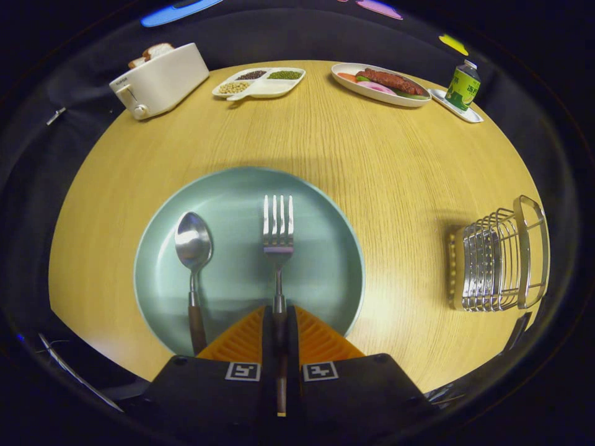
Question: If you measured straight from the divided tray at pixel x=259, y=83 to the spot at x=173, y=108 with a ruler, what would you get in centimeters? Digits only.
Answer: 19.4

Question: Camera-to-spoon at pixel x=193, y=260 range in centimeters? Digits only.
Answer: 16.4

Question: What is the distance between the camera and the spot at x=220, y=244 in centimeters? Digits only.
Answer: 17.6

Question: How far into the scene is the fork at pixel x=278, y=248, counting from the camera in centimeters? Digits only.
Answer: 16.8

